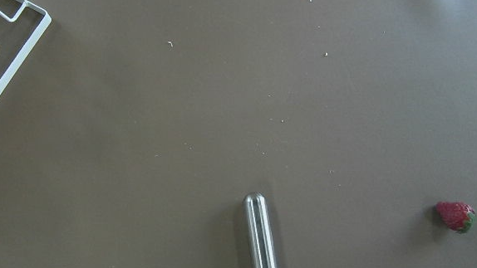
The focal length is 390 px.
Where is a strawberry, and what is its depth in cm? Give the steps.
Location: (458, 215)
Edges: (448, 227), (459, 203)
Size in pixels = √((459 − 448)² + (227 − 203)²) = 26 px
True size ≈ 2.8 cm
Depth = focal length × true size ÷ size in pixels = 390 × 2.8 ÷ 26 = 42.0 cm
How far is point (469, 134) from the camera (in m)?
0.444
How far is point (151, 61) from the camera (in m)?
0.414
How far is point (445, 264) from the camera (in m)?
0.405
